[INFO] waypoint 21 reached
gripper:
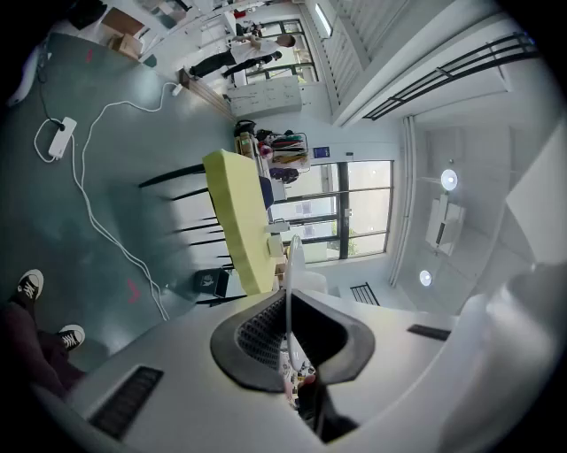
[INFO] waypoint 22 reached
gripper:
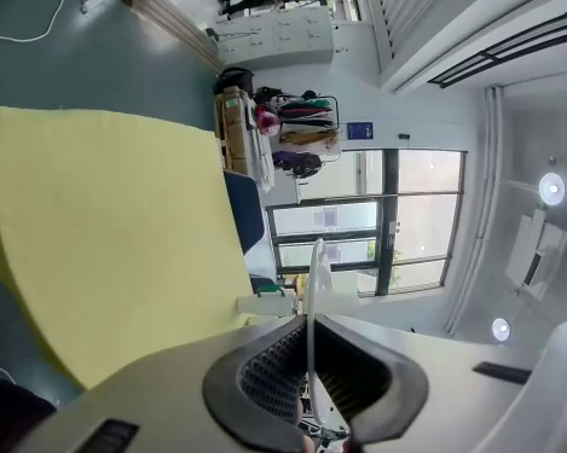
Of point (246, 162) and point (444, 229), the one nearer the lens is point (246, 162).
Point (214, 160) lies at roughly 24.9 inches from the camera.
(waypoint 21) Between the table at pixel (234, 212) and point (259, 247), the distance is 16.5 inches.
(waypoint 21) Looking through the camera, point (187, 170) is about 26.3 inches away.
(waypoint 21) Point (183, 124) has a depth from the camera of 42.9 inches.
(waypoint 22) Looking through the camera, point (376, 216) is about 142.4 inches away.
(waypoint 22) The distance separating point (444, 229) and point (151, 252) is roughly 202.4 inches.
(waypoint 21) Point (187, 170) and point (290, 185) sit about 144.1 inches from each other.
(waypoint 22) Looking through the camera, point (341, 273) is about 163.0 inches away.
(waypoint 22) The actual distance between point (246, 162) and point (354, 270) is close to 134.3 inches.
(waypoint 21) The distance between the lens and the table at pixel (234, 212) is 28.4 inches.
